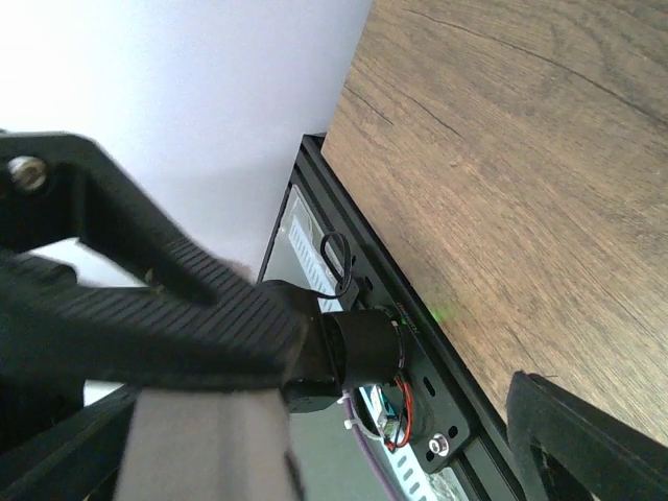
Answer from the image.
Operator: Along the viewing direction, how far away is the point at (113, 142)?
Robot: 18.2 inches
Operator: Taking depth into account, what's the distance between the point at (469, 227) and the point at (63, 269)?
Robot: 10.4 inches
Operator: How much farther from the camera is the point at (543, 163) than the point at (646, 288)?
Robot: 1.9 inches
